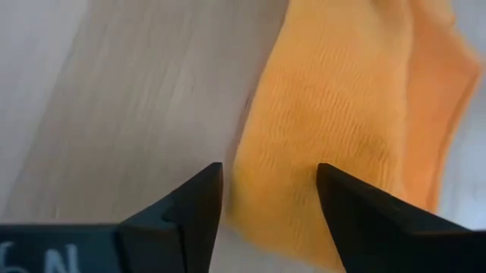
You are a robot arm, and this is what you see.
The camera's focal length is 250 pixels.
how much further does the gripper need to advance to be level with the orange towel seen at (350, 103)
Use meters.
~0.03m
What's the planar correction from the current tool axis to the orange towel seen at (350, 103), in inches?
2in right, 1in up
